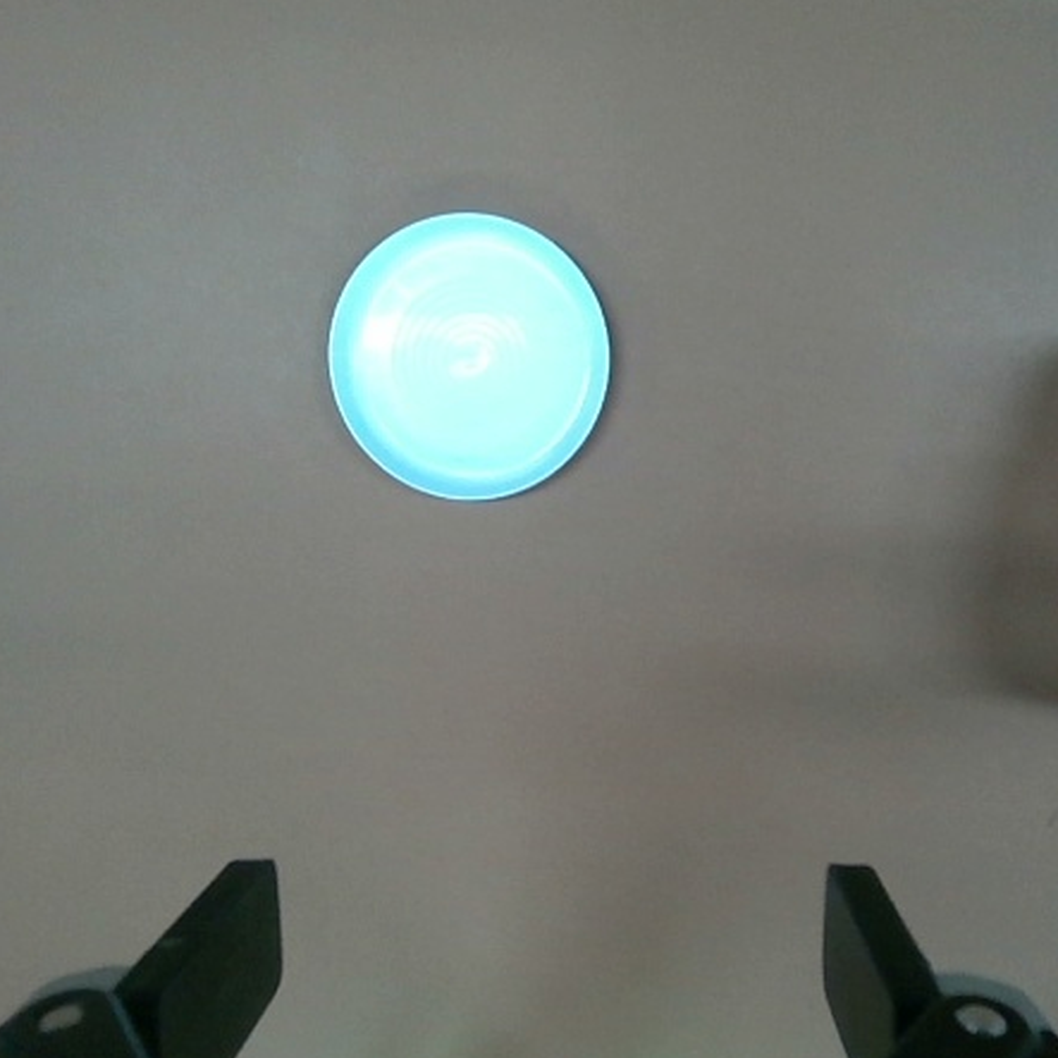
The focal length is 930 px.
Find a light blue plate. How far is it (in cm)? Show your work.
Position in the image: (466, 352)
Endpoints: (468, 213), (468, 497)
Size in the image = 497 − 213 = 284 px
Physical size ≈ 18.4 cm
Depth = focal length × physical size ÷ size in the image = 930 × 18.4 ÷ 284 = 60.3 cm
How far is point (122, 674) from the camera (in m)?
0.664
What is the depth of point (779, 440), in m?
0.630
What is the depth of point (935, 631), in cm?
65.1
